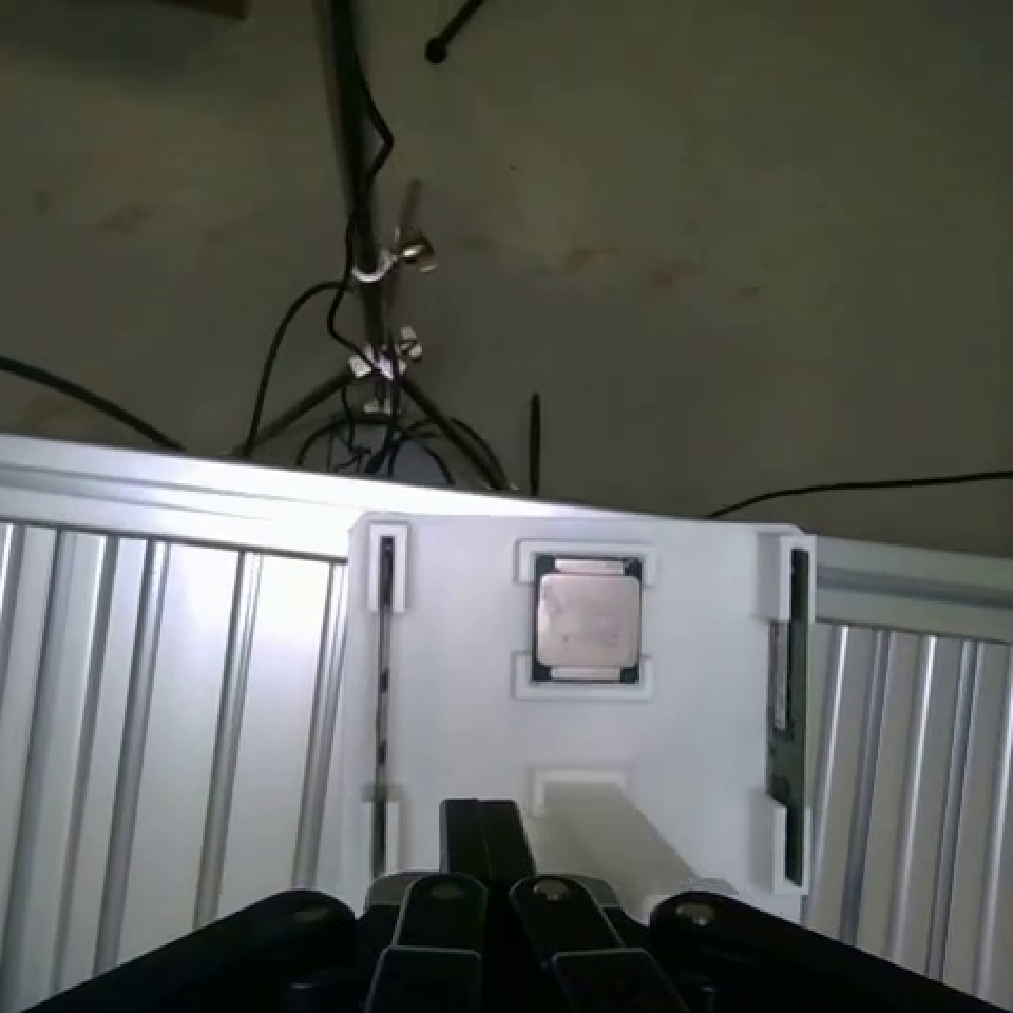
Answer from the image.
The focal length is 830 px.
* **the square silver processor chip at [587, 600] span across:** 1.7 inches
